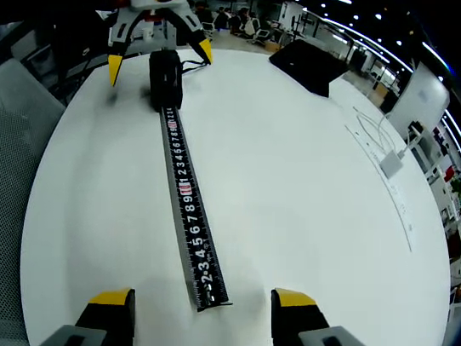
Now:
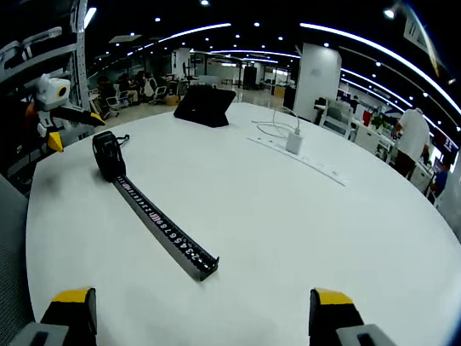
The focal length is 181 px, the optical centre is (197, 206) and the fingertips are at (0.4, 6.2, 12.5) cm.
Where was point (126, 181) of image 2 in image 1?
[175, 117]
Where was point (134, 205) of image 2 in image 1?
[168, 157]
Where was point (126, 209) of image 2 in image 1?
[158, 156]
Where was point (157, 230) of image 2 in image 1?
[178, 211]
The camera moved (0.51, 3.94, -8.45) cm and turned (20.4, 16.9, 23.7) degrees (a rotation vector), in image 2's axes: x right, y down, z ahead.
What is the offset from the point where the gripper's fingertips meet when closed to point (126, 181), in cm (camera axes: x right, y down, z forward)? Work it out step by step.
Same point in image 1: (175, 117)
Lens distortion: too large to triangulate
Depth ≈ 30.1 cm
Right of the camera ≈ -12.6 cm
Down from the camera ≈ -4.5 cm
Offset = (right, down, depth) − fingertips = (-12.6, -4.5, 30.1) − (0.4, 6.2, 12.5) = (-13.0, -10.7, 17.6) cm
Would the fingertips close on that exact spot? no
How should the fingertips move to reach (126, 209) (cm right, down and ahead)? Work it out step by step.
Same point in image 1: (158, 156)
Lens distortion: small
Corrected for the turn = (158, 156) rotated by (-20.4, -16.9, -23.7) degrees = (93, 252)
Shift in y = 252 − 209 = 43 px
Pixels from centre = 252 − 206 = 46 px
Depth = (focal length × move down − pixels from centre × move ahead) ÷ shift = (181 × 3.94 − 46 × (-8.45)) ÷ 43 = (713.14 − (-388.7)) ÷ 43 = 1101.84 ÷ 43 = 25.6 cm
Right of the camera ≈ -10.6 cm
Down from the camera ≈ 0.4 cm
Offset = (right, down, depth) − fingertips = (-10.6, 0.4, 25.6) − (0.4, 6.2, 12.5) = (-11.0, -5.8, 13.1) cm
Would the fingertips close on that exact spot? no
